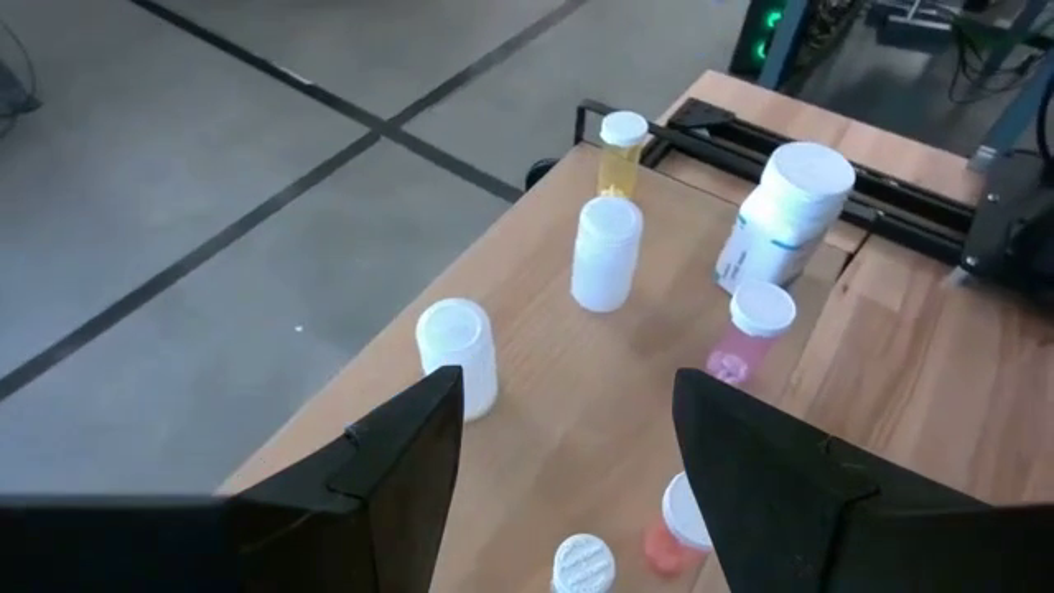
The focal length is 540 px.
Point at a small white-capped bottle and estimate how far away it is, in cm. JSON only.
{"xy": [583, 560], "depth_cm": 15.9}
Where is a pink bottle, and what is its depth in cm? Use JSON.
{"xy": [763, 310], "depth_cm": 22.9}
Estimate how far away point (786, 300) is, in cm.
23.1
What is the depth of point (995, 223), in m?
0.506
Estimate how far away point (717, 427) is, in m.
0.087
